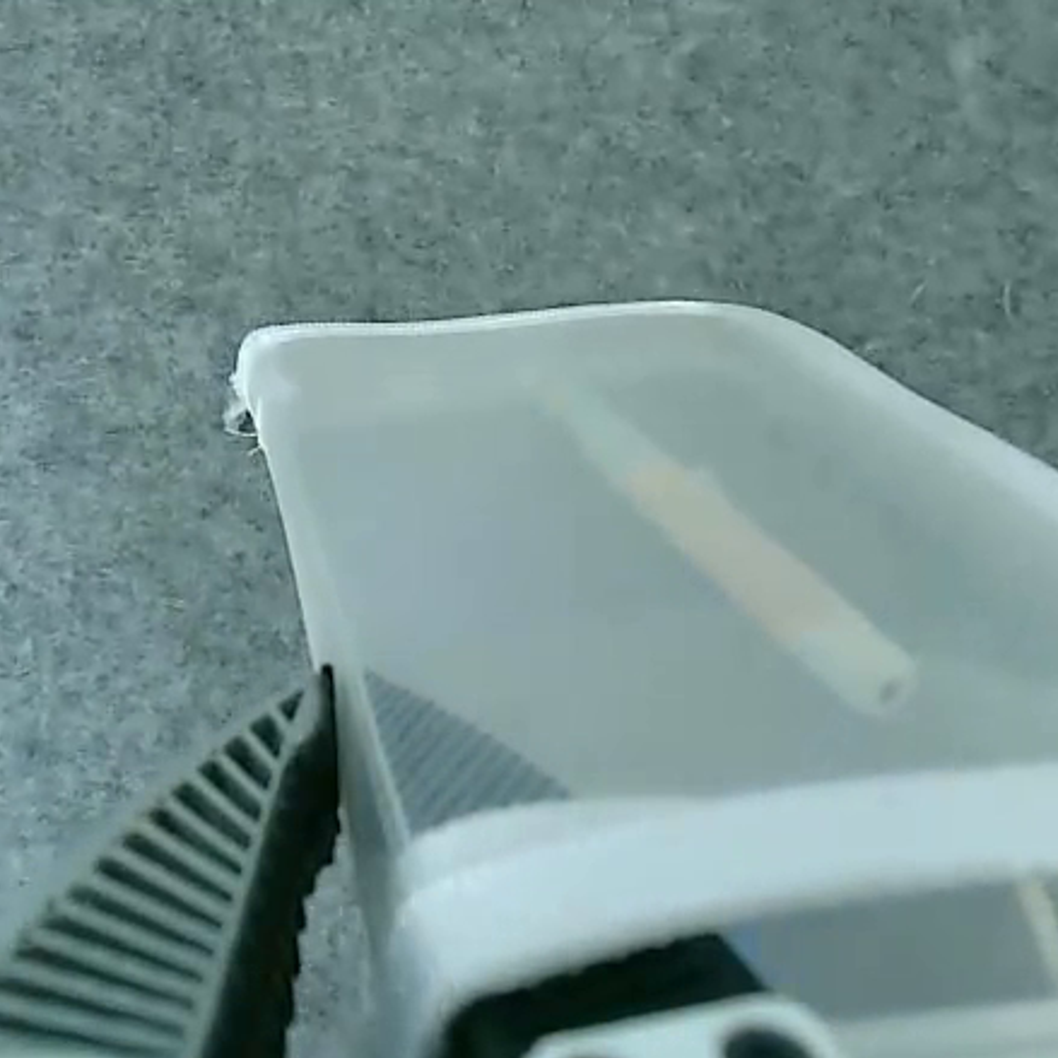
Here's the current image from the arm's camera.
Q: please estimate depth for the pale stick near (743, 572)
[inches] Roughly is fine. Reply in plain English.
A: The depth of the pale stick near (743, 572) is 8 inches.
Q: how long is the pale stick near (743, 572)
[inches] Roughly is fine. Reply in plain English.
A: The maximum extent of the pale stick near (743, 572) is roughly 3 inches.
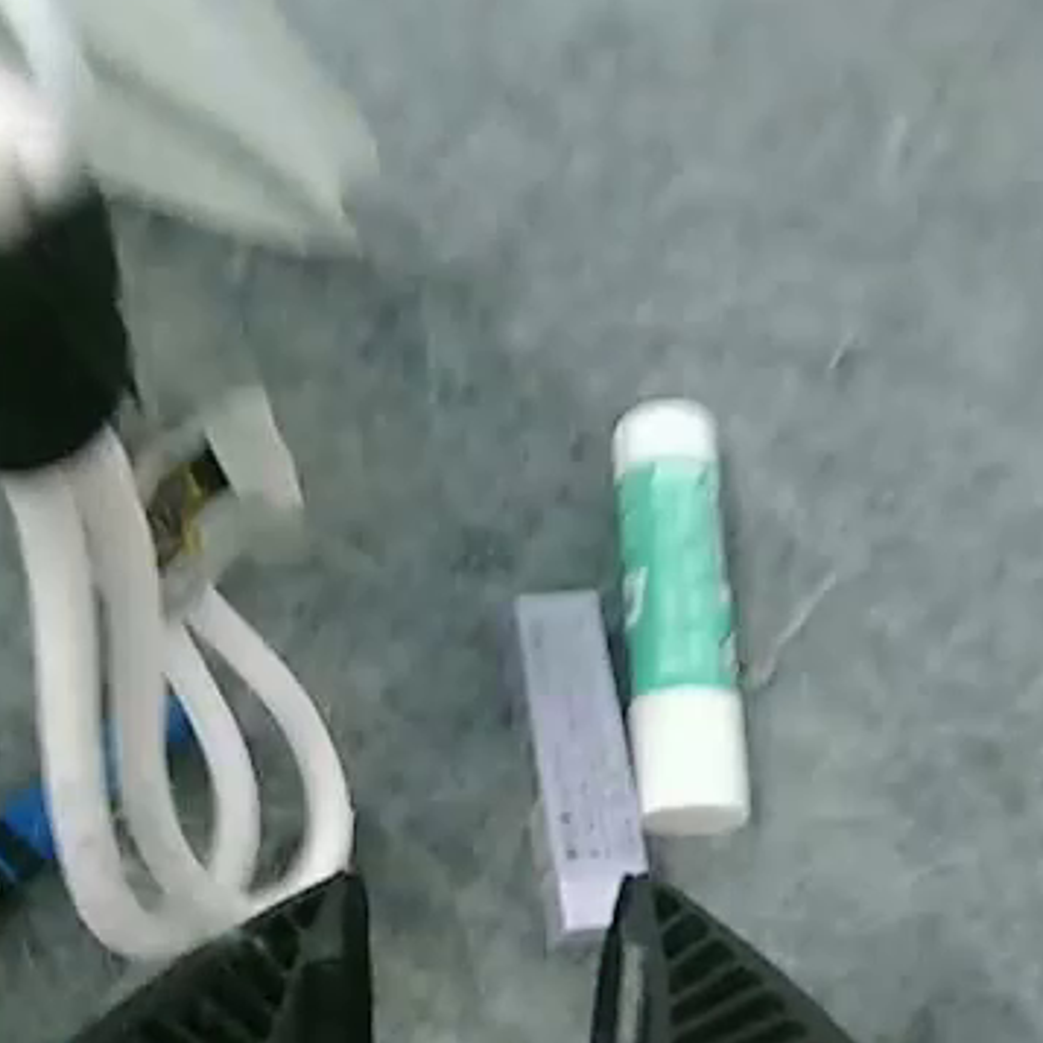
Q: please estimate depth for the glue stick near (682, 606)
[inches] Roughly is fine. Reply in plain English.
A: The depth of the glue stick near (682, 606) is 9 inches.
Q: how long is the glue stick near (682, 606)
[inches] Roughly is fine. Reply in plain English.
A: The maximum extent of the glue stick near (682, 606) is roughly 3 inches.
